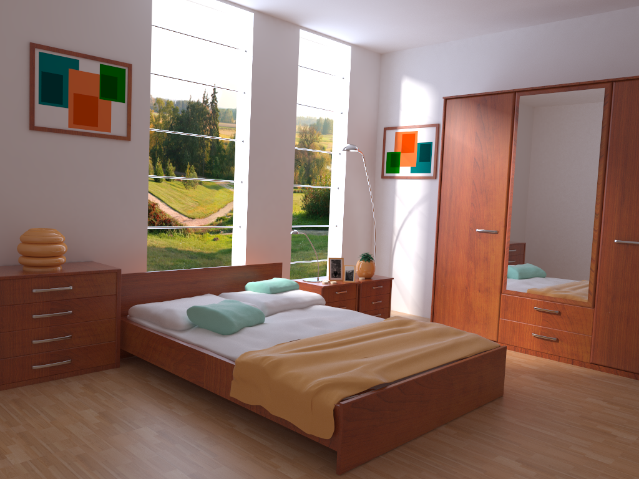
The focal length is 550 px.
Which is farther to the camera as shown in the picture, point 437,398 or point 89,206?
point 89,206

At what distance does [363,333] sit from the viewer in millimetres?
3204

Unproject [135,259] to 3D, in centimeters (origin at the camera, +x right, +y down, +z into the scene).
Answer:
(-130, 14, 390)

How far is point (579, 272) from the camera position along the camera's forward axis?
3891 millimetres

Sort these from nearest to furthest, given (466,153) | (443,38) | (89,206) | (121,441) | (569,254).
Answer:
(121,441) → (89,206) → (569,254) → (466,153) → (443,38)

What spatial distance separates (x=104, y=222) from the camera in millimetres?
3720

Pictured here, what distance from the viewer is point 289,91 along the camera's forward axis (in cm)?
479

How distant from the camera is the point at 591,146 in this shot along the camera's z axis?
12.5 ft

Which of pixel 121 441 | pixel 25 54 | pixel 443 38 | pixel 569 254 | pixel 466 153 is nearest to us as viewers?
pixel 121 441

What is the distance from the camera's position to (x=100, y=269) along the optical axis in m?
3.32

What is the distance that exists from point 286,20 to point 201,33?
6.90 feet

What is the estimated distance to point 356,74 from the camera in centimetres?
539

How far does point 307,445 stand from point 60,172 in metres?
2.31

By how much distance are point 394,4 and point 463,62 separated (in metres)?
1.10

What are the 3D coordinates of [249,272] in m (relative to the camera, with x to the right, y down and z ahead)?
(-0.54, 0.26, 4.33)

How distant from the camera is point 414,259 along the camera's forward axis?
541 cm

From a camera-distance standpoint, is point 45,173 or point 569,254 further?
point 569,254

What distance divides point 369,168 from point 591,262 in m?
2.45

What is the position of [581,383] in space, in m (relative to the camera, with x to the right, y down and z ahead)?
(1.67, 0.92, 3.52)

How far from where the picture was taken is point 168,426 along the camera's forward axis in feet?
8.59

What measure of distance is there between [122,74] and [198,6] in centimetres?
307

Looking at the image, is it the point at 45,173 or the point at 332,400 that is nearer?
the point at 332,400

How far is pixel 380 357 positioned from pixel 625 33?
3.16m
